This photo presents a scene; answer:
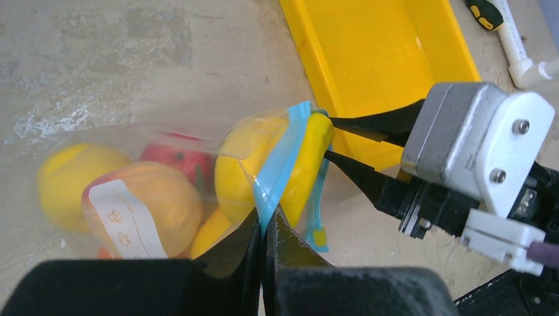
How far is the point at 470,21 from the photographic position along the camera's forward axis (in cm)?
51.2

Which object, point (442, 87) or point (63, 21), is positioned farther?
point (63, 21)

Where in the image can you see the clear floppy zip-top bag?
[99,141]

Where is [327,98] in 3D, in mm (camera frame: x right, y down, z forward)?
(53, -74, 340)

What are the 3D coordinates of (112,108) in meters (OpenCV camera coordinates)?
(-0.191, -0.058, 0.313)

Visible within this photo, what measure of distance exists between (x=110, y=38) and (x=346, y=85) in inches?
12.02

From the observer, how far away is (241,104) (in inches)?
14.12

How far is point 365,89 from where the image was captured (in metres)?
0.417

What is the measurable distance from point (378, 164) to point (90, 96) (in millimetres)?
345

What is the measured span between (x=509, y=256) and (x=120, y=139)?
0.336 metres

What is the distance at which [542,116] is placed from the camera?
4.15 inches

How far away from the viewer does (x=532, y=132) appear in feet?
0.347

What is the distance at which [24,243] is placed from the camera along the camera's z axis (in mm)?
270

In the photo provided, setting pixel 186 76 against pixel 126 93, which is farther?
pixel 186 76

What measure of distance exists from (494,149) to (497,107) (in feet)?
0.049

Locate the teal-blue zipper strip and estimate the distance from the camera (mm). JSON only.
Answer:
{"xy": [280, 164], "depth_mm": 141}

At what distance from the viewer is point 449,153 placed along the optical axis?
0.104 metres

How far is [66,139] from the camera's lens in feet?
0.971

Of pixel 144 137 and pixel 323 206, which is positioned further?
pixel 323 206
